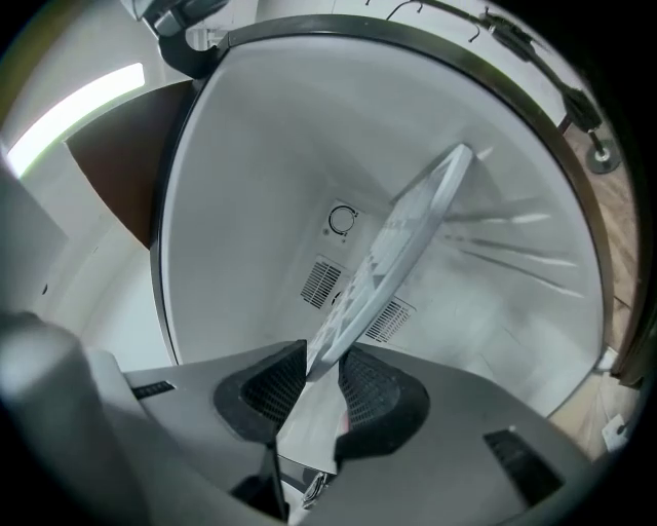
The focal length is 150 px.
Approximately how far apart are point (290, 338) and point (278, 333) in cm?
2.7

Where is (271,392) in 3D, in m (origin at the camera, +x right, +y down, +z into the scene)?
(-0.029, 0.066, 0.065)

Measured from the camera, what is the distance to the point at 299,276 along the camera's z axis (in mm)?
279

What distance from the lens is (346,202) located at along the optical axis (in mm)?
226

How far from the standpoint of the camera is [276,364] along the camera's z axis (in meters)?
0.070

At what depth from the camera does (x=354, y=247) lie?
24.2 cm

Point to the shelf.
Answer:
(394,247)

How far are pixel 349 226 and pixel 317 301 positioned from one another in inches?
5.77

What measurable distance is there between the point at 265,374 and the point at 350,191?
0.764ft

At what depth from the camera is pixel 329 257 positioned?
0.258 metres

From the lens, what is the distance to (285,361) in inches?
3.08

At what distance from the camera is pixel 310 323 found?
298 millimetres

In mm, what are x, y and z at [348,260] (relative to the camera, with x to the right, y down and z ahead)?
(35, -10, 250)

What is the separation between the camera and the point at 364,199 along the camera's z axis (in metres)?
0.214
